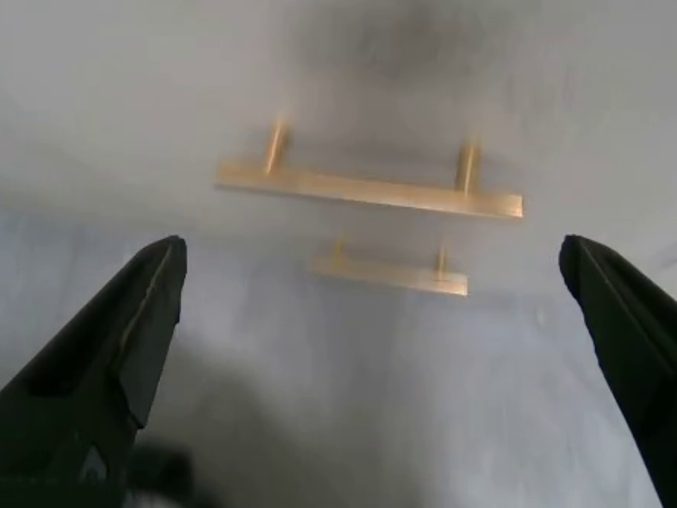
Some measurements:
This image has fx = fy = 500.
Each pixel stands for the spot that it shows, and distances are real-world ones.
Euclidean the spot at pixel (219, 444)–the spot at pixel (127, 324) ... 61.0 cm
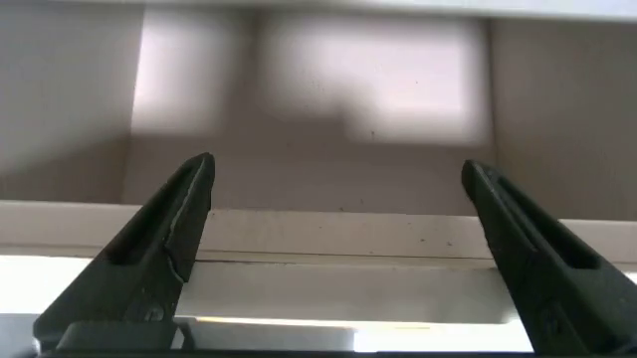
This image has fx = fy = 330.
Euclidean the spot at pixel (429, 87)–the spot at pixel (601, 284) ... 26.9 cm
